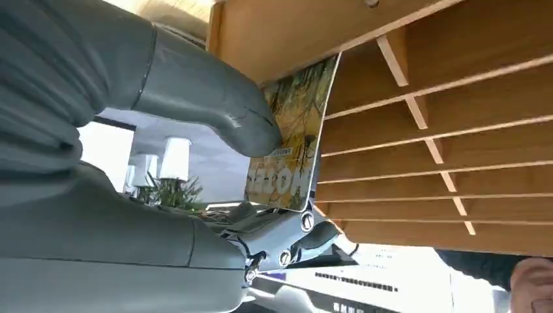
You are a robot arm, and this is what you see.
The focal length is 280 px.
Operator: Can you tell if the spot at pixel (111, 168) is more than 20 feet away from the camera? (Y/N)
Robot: N.
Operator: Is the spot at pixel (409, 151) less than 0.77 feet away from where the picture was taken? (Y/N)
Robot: Y.
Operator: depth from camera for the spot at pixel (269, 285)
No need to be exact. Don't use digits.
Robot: Nineteen feet.
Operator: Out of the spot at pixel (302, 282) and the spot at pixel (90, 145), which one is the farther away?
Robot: The spot at pixel (302, 282).
